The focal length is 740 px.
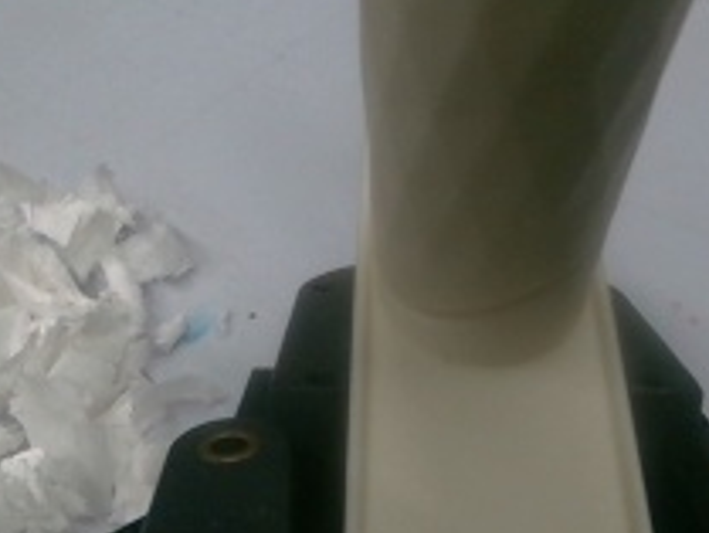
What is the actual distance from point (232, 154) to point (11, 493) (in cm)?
13.2

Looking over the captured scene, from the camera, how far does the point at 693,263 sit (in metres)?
0.215

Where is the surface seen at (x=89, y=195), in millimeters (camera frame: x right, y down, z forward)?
(-77, -21, 222)

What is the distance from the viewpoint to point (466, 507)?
0.228ft

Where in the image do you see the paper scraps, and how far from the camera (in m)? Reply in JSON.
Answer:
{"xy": [25, 368], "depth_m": 0.185}

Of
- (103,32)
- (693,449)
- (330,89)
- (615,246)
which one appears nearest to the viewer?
(693,449)

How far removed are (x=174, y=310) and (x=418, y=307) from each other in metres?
0.144

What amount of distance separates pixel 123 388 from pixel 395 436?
14.1 centimetres

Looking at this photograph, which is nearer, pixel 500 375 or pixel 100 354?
pixel 500 375

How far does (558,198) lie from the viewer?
7.4 cm

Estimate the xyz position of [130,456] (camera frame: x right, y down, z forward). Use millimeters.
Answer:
(-56, 48, 186)

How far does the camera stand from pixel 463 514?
69mm

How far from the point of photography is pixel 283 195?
0.812 ft

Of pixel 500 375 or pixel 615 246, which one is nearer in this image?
pixel 500 375

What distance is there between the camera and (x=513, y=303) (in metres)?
0.086

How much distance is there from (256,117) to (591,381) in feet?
0.717

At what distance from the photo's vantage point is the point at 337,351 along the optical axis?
0.089 meters

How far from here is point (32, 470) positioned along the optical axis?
18.6cm
